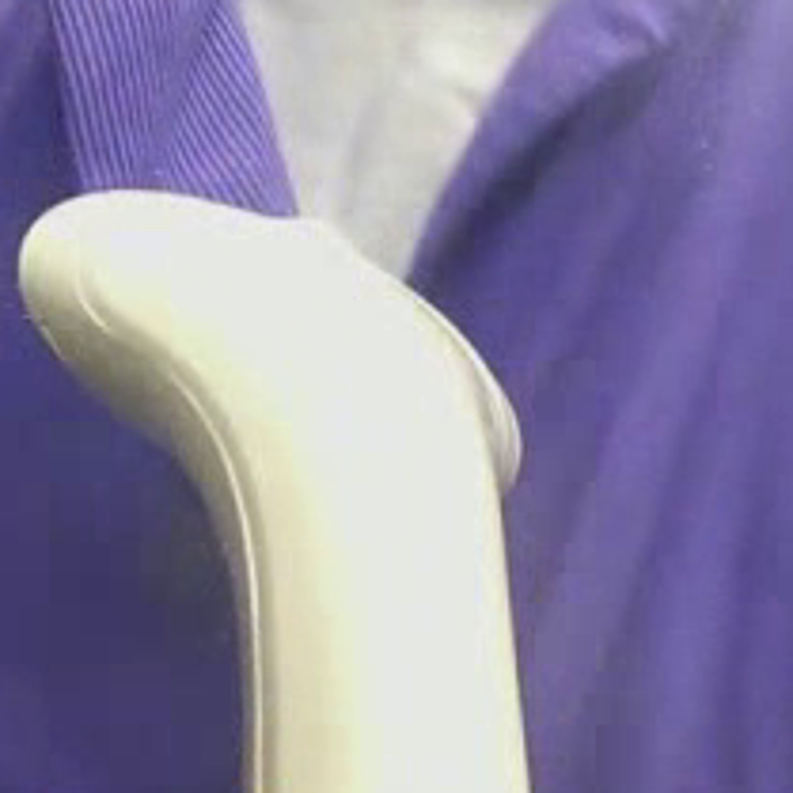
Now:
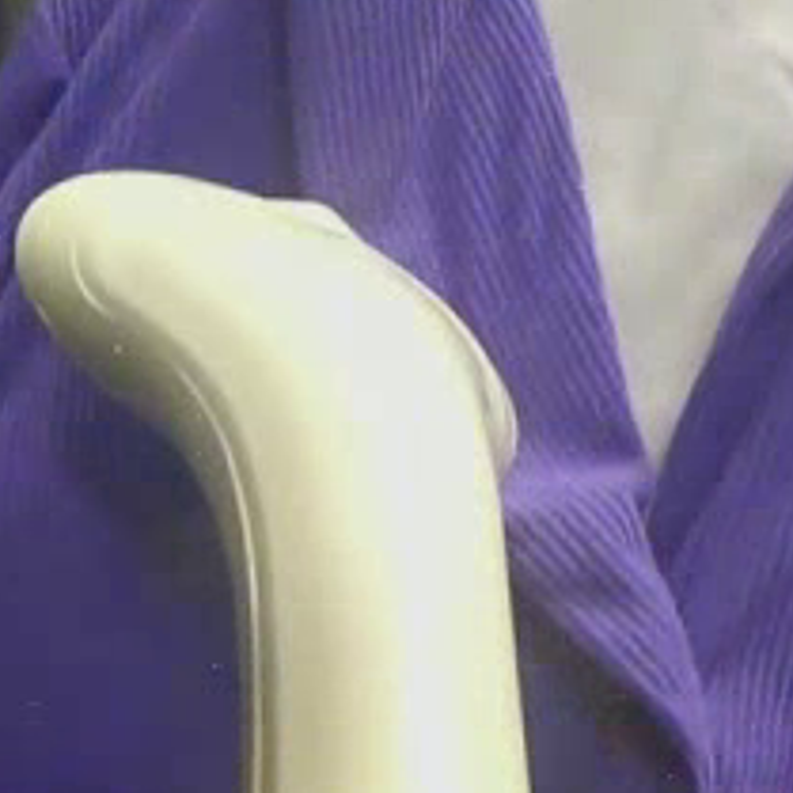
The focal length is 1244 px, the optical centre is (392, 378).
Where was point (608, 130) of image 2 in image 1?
[313, 161]
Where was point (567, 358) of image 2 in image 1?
hidden
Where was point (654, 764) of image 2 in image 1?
hidden
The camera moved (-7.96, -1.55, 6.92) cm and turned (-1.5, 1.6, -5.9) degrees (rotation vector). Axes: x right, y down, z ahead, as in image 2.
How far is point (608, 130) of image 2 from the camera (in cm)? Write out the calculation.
In image 1: (313, 161)
Lens distortion: too large to triangulate
Depth ≈ 30.0 cm
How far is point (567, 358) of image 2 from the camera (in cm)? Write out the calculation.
In image 1: hidden, so can't triangulate
Depth ≈ 25.8 cm
